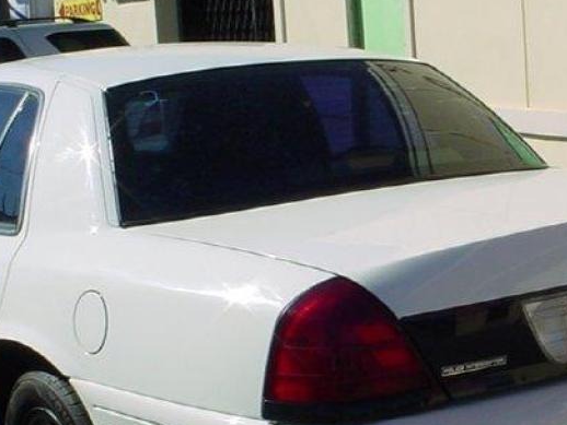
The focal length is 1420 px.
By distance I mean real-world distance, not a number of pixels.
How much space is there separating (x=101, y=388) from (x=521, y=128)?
238 inches

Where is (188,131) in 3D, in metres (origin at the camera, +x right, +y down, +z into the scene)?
(-0.29, -0.25, 4.38)

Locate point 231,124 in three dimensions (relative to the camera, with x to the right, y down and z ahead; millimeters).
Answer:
(-162, -276, 4450)

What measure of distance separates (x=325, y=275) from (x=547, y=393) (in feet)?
2.00

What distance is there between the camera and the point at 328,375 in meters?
3.28

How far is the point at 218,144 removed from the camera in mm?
4368

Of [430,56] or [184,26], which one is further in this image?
[184,26]

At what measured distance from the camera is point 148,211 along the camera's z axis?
13.5ft

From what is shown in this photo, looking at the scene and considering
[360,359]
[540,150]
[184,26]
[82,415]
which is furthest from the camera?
[184,26]

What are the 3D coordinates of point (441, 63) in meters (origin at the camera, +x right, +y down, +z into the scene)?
(1.15, -1.08, 10.35)

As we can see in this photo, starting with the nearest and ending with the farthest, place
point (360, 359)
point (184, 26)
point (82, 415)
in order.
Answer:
1. point (360, 359)
2. point (82, 415)
3. point (184, 26)

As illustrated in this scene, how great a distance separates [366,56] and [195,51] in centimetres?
60

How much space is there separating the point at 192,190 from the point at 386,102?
88 cm

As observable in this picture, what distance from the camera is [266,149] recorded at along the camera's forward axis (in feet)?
14.4

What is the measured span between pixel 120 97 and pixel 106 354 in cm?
97

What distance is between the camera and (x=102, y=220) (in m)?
4.10

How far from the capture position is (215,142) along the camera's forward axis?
14.3 feet

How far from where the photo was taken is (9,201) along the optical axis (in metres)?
4.58

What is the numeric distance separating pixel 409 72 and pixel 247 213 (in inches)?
47.7

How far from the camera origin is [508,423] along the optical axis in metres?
3.29

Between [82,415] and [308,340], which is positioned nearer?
[308,340]

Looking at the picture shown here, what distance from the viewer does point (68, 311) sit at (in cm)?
401

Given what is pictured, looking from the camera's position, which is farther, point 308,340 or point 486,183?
point 486,183
